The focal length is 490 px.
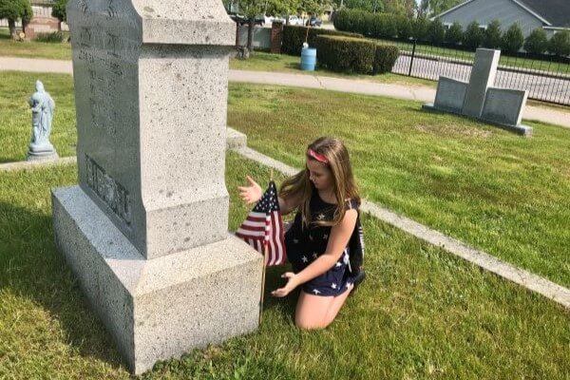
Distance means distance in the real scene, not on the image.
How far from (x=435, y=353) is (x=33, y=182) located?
13.0ft

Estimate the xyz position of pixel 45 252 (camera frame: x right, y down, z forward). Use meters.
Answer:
(-1.69, 0.44, 3.46)

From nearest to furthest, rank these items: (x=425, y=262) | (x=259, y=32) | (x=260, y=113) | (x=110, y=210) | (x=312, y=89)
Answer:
1. (x=110, y=210)
2. (x=425, y=262)
3. (x=260, y=113)
4. (x=312, y=89)
5. (x=259, y=32)

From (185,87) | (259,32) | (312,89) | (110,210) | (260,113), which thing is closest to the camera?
(185,87)

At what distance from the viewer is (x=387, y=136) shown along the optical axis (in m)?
8.23

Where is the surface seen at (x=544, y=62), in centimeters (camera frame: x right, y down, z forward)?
(1786, -878, 3369)

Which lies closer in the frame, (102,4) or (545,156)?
(102,4)

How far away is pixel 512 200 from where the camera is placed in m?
5.46

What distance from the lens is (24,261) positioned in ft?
10.9

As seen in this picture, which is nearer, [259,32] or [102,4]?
[102,4]

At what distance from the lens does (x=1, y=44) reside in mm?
16688

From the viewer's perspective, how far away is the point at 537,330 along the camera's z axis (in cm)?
301

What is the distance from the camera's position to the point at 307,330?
9.37 ft

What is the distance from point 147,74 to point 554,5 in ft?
191

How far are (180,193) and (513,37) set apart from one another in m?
40.7

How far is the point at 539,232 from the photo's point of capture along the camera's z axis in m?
4.61

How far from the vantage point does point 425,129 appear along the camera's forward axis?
9.16 m

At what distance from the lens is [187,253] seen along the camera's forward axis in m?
2.64

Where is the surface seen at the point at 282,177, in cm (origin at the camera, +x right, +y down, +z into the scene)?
(-3, -14, 548)

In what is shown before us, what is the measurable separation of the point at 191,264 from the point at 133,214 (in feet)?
1.36

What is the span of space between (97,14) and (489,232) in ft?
12.1

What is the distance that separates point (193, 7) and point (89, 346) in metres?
1.82

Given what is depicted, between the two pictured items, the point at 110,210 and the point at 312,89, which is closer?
the point at 110,210
